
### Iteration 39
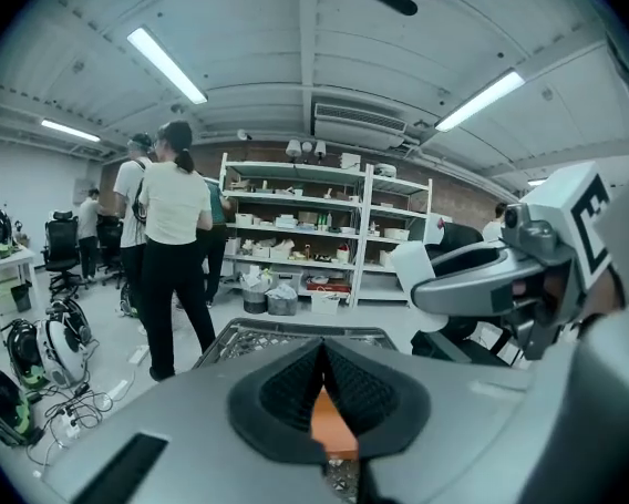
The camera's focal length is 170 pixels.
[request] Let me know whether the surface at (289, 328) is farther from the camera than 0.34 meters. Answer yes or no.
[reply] yes
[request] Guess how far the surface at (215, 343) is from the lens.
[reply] 0.45 meters
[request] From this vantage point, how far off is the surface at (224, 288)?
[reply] 2.35 meters

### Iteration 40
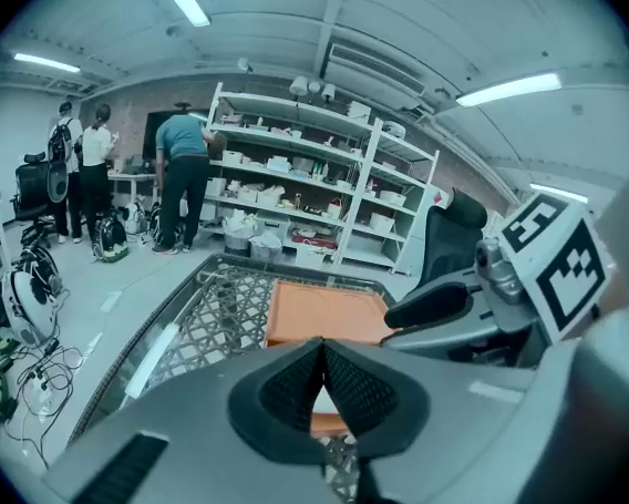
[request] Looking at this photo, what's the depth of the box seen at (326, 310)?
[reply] 0.30 meters
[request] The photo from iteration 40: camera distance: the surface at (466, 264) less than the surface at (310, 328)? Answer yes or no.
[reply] no
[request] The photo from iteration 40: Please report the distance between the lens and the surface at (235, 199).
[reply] 1.84 meters
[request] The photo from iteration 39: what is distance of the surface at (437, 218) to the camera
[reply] 2.14 meters
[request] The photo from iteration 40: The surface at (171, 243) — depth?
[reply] 1.46 meters
